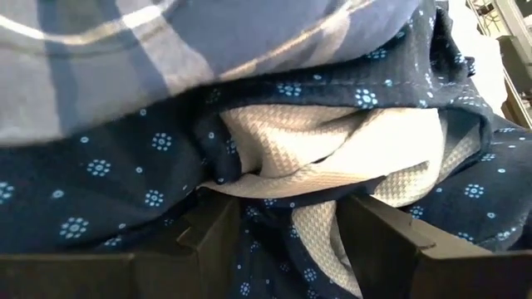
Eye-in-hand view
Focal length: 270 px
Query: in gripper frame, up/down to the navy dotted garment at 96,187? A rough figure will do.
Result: 2 centimeters up
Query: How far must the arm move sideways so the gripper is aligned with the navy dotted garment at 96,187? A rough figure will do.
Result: 6 centimeters to the left
